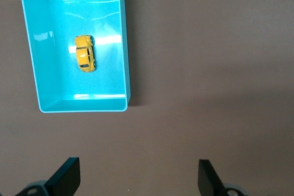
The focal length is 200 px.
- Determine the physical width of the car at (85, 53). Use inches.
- 1.9 inches.
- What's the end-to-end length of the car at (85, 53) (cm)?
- 10.1 centimetres.
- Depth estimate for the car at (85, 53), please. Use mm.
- 559 millimetres.
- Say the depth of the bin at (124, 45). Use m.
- 0.526 metres.
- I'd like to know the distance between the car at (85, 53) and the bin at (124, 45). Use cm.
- 12.0 centimetres.
